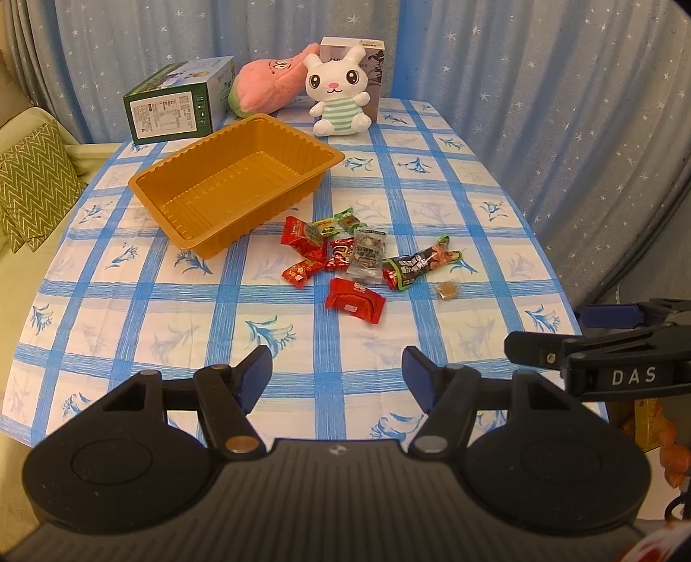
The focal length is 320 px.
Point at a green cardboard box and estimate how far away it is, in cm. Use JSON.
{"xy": [183, 100], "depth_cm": 53.6}
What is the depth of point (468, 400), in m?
0.076
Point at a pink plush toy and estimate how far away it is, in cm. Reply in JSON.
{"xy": [264, 84], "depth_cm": 59.2}
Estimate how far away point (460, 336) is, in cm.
35.3
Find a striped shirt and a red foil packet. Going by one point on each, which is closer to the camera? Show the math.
Striped shirt: at (339, 112), depth ≈ 57.5 cm
Red foil packet: at (351, 297), depth ≈ 35.2 cm
Depths: 35.2 < 57.5
Answer: red foil packet
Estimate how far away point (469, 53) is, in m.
0.654
